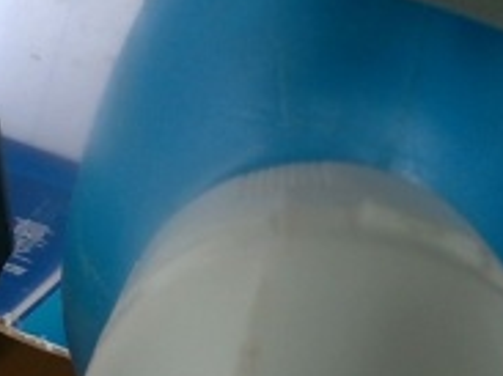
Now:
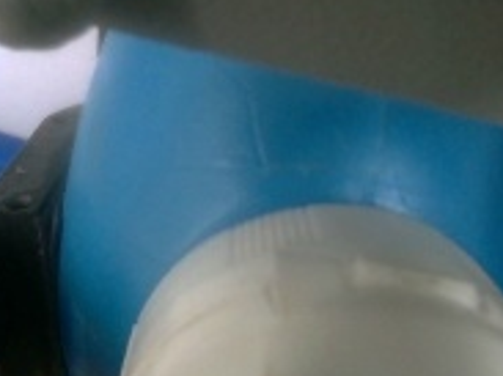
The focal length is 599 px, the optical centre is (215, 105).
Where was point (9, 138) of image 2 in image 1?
[61, 158]
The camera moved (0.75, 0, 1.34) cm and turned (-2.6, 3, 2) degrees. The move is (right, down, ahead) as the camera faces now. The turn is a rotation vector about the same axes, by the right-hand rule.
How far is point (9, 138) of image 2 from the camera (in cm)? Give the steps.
Match in image 1: (61, 158)
Lens distortion: small
With the camera's turn undone = (61, 158) rotated by (2.6, -3, -2) degrees = (29, 137)
Disparity in x = 29 - 9 = 20 px
Pixels from centre = 29 - 215 = -186 px
Depth = (focal length · move right - pixels from centre · move ahead) / disparity = (599 · 0.75 - (-186) · 1.34) / 20 = (449.25 - (-249.24)) / 20 = 698.49 / 20 = 34.9 cm
